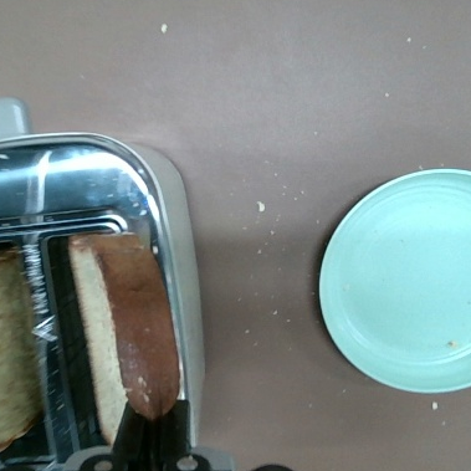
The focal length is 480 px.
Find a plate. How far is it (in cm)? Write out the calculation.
Pixel: (438, 267)
Edges: (438, 169), (438, 392)
Size in pixels = 392 − 169 = 223 px
Real size ≈ 20.0 cm
Depth = focal length × real size ÷ size in pixels = 480 × 20.0 ÷ 223 = 43.0 cm
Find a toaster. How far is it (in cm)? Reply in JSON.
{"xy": [26, 190], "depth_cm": 26.1}
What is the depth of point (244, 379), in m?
0.465
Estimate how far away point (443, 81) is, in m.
0.413
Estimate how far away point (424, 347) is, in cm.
44.1
